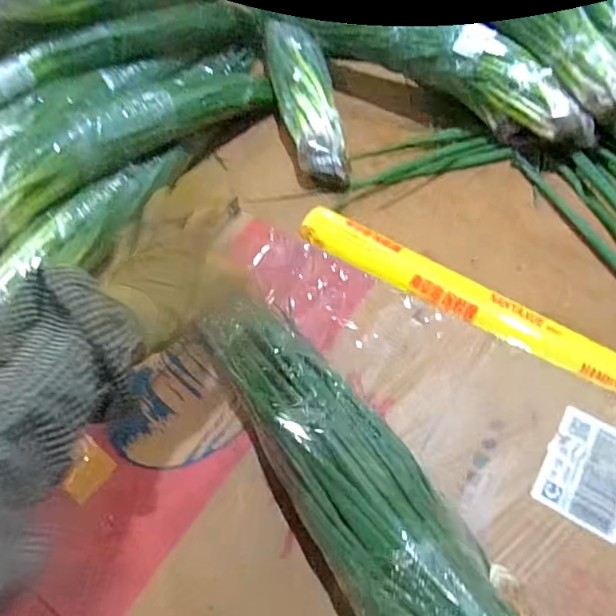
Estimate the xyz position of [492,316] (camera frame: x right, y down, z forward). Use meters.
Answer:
(0.237, 0.011, 0.660)

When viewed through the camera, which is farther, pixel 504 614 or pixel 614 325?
pixel 614 325

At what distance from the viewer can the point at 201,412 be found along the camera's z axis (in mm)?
523

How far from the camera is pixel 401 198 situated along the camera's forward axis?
2.984ft

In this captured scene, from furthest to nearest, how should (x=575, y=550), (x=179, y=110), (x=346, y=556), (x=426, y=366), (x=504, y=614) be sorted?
1. (x=179, y=110)
2. (x=426, y=366)
3. (x=575, y=550)
4. (x=346, y=556)
5. (x=504, y=614)

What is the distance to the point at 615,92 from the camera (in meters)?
0.838

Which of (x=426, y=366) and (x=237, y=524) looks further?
(x=426, y=366)

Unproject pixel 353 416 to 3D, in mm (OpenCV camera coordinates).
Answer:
(38, 91, 435)

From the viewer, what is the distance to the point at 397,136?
988mm

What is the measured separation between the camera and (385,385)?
539mm

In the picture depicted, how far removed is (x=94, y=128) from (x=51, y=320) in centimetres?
56.2

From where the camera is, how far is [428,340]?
56.4 cm

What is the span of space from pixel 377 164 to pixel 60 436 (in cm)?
77.6

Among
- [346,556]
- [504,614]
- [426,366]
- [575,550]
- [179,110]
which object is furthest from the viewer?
[179,110]

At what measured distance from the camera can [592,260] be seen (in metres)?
0.803

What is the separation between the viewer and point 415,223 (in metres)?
0.878

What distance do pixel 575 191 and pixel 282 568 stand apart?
80.5 centimetres

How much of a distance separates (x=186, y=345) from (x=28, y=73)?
56.1 cm

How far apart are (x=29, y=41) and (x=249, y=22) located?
19.91 inches

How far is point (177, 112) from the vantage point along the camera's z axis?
87.5 cm

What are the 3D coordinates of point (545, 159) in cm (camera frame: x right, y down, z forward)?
(42.5, -26.7, 92.3)

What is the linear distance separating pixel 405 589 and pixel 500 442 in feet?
0.658

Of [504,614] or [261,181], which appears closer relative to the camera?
[504,614]
